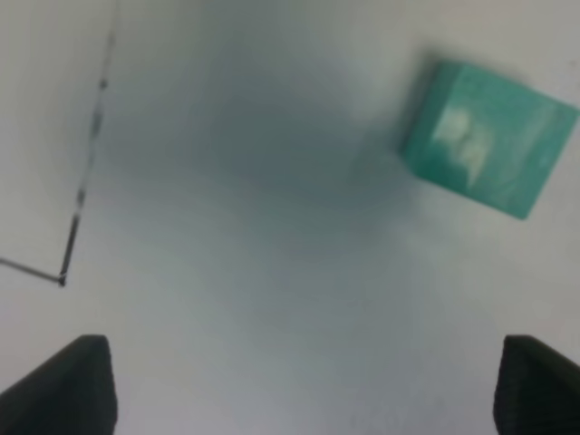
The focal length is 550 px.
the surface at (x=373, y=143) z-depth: 21.4cm
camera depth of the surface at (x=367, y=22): 20.1cm
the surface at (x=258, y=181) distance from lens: 22.2cm
